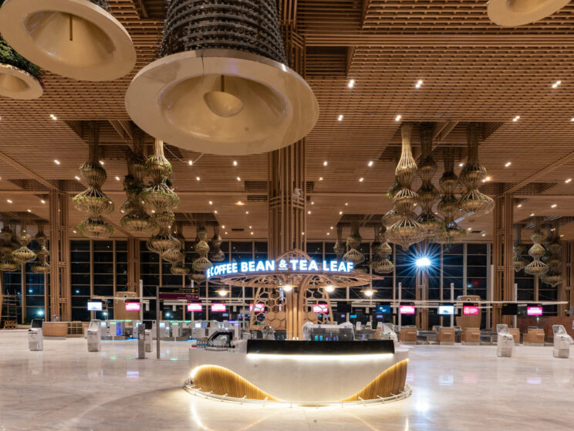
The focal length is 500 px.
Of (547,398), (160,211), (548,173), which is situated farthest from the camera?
(548,173)

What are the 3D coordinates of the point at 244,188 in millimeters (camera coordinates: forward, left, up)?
(21557, 1797, 1151)

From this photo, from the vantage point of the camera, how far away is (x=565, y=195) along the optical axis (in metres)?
21.5

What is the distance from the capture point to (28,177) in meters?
19.9

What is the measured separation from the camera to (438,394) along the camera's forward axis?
787 cm

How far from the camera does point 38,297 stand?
36.4 meters

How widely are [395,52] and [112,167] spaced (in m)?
12.5

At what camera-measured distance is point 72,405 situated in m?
7.07

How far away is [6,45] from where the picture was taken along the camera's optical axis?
205 inches

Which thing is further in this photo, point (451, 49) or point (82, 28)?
point (451, 49)

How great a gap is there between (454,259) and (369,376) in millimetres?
29405

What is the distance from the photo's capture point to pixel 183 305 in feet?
111

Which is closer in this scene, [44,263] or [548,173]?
[548,173]

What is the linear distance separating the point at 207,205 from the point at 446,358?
1466 cm

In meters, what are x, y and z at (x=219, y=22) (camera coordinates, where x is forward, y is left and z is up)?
(2.26, 0.30, 0.87)

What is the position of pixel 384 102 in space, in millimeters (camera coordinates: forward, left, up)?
(12244, -2443, 2822)

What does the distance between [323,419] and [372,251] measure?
22.8m

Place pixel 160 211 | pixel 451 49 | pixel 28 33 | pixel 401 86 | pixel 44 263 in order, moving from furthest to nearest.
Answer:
pixel 44 263 → pixel 160 211 → pixel 401 86 → pixel 451 49 → pixel 28 33

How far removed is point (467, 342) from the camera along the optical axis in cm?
1972

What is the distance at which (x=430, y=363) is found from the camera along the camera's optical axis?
41.2 feet

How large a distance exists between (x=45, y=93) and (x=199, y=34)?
444 inches

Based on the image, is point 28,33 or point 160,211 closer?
point 28,33

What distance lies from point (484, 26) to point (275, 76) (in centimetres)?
819
